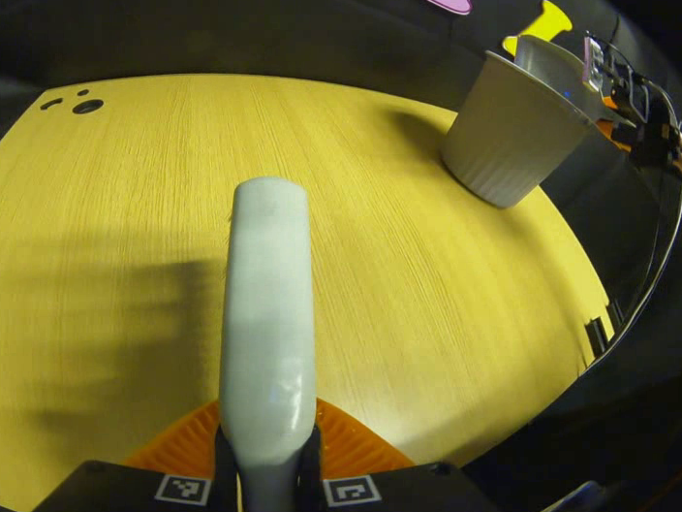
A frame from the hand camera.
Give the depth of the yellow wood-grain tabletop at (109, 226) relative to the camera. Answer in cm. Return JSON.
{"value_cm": 21.7}
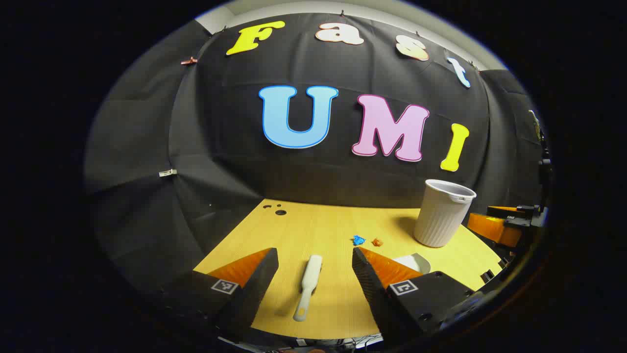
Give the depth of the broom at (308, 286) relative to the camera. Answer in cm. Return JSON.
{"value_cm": 26.2}
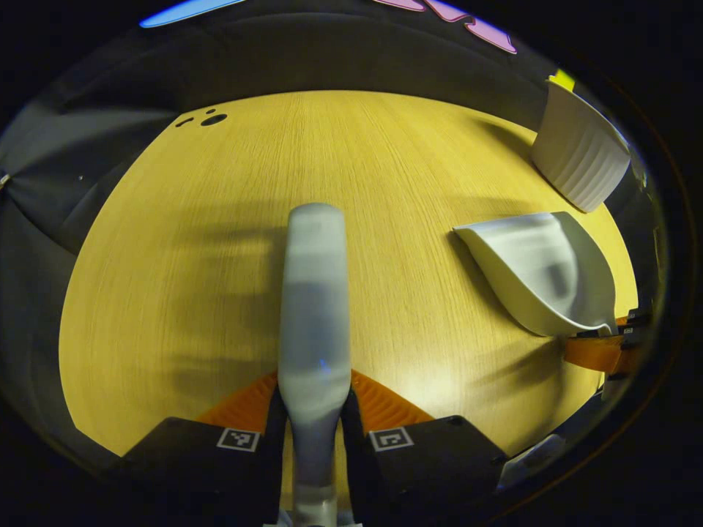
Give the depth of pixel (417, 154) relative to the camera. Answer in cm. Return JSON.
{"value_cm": 25.2}
